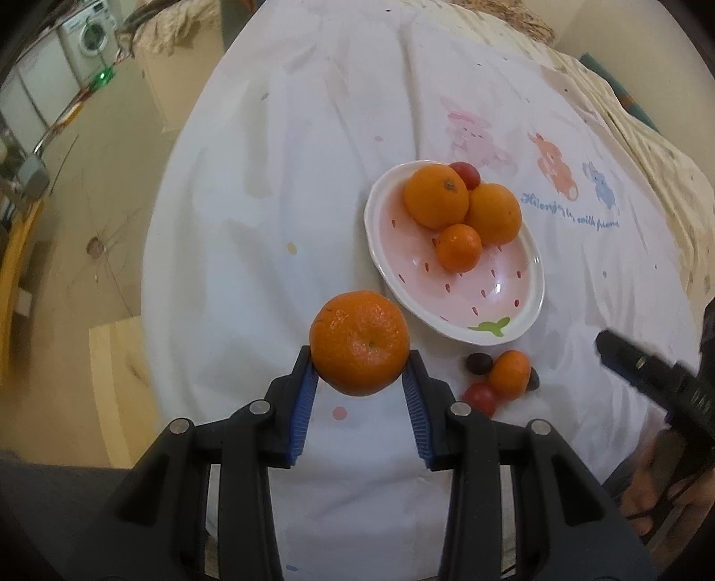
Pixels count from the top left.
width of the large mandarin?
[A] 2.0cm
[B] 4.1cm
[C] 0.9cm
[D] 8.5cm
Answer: B
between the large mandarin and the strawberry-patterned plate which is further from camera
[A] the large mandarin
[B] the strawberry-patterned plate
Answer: B
